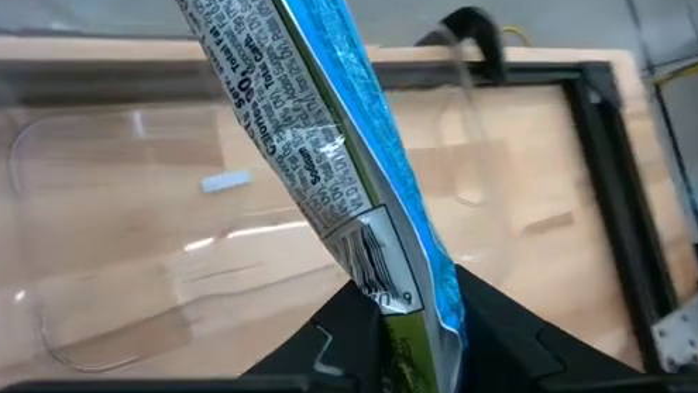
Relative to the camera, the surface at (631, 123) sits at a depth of 549 mm.
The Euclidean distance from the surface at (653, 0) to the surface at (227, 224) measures 3068 mm.
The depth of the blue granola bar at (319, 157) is 79 mm.
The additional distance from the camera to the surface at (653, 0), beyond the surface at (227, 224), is 2204 mm.
